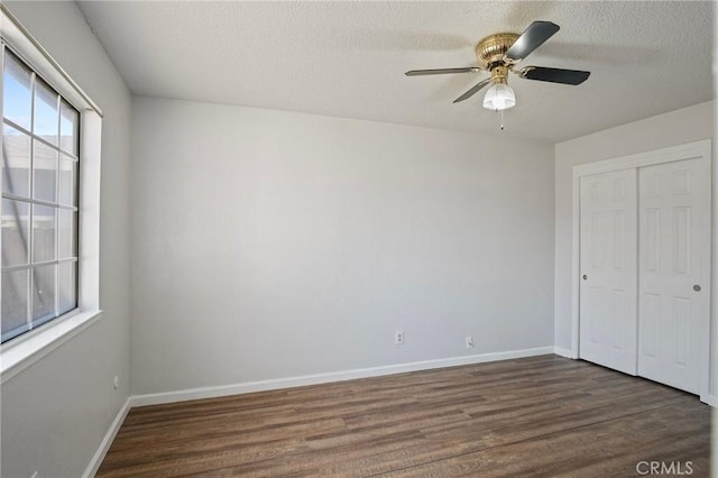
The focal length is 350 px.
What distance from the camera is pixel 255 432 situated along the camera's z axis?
2465 mm

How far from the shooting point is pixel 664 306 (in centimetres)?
331

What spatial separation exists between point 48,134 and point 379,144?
8.38ft

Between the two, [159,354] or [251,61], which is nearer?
[251,61]

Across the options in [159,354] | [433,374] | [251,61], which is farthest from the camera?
[433,374]

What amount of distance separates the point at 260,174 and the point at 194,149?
0.57m

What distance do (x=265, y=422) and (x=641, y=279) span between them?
3734 millimetres

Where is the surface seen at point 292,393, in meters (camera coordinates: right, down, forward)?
(-0.59, 1.36, 3.10)

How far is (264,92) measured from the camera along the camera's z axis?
2.81m

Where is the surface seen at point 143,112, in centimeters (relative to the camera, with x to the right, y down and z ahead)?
(-176, -103, 287)

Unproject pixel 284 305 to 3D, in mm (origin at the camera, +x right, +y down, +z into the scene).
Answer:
(-683, 612, 3223)

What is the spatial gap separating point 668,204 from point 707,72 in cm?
128

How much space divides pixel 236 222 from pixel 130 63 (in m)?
1.34

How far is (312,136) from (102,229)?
1857 mm

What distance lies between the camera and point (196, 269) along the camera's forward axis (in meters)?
2.98

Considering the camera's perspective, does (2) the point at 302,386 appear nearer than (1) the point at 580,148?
Yes

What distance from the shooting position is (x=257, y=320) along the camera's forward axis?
3139 mm

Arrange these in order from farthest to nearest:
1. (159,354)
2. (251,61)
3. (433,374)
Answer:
1. (433,374)
2. (159,354)
3. (251,61)

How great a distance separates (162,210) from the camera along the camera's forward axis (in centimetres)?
290

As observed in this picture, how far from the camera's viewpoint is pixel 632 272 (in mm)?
3557

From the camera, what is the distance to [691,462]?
213 centimetres

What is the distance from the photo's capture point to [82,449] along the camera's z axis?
184 centimetres

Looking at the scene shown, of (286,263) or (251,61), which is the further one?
(286,263)
